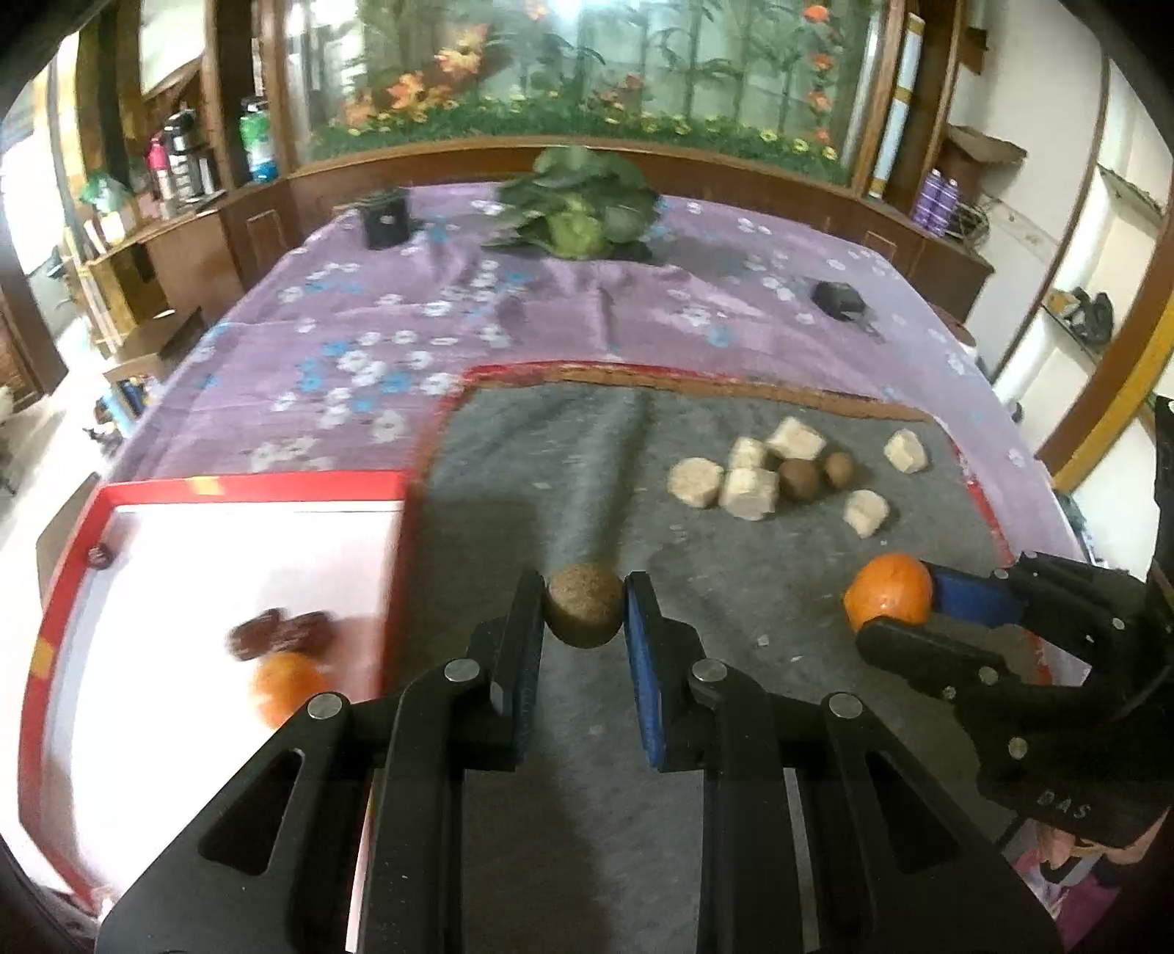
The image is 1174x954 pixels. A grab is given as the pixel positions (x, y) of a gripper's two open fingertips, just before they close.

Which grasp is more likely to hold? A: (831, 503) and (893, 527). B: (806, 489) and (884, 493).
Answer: A

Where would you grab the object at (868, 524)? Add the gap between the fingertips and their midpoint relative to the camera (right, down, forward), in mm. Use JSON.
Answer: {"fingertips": [[839, 542], [885, 494]], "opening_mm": 62, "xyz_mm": [164, 22, 226]}

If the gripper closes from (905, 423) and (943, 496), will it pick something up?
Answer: No

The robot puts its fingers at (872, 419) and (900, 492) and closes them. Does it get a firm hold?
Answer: No

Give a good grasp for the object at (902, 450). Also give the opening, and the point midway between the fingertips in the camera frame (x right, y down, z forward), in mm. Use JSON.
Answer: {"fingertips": [[878, 434], [930, 483]], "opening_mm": 53, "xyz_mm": [225, -15, 258]}

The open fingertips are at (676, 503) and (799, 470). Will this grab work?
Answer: No

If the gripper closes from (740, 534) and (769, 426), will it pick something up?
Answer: Yes

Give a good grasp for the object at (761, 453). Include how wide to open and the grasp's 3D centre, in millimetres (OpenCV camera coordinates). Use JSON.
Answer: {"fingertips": [[724, 440], [787, 529]], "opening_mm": 65, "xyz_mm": [94, 2, 232]}

